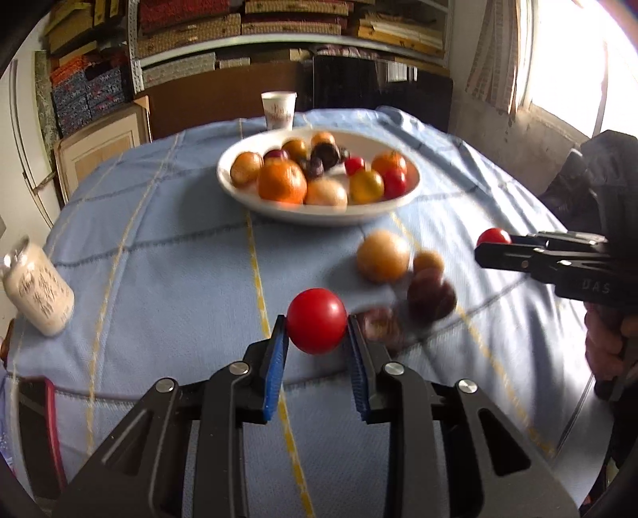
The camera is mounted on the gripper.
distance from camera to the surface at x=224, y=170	0.26 m
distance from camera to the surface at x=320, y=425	0.12 m
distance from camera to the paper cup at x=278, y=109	0.41 m
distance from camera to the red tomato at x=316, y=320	0.10 m
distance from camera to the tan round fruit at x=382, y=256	0.19 m
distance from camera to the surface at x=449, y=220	0.27 m
